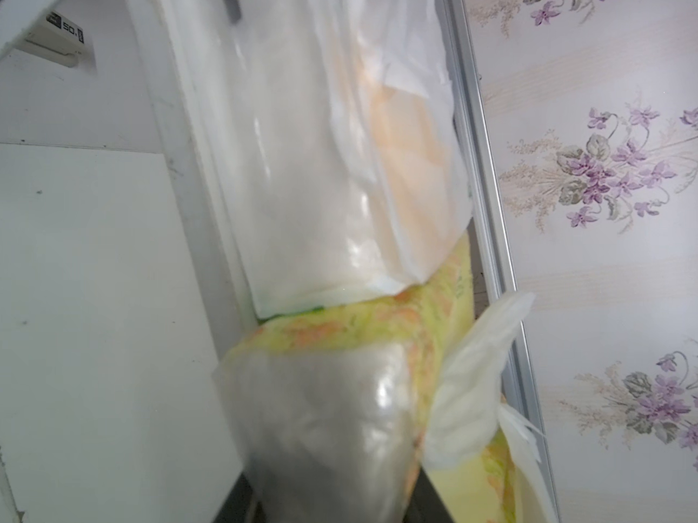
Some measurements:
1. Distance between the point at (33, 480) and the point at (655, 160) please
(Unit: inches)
21.7 inches
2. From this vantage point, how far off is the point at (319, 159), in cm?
7.5 centimeters
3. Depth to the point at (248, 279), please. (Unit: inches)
3.5 inches
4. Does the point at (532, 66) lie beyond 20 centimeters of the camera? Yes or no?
yes
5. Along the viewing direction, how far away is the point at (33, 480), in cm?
17.9 centimeters
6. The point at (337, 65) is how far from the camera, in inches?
2.8 inches
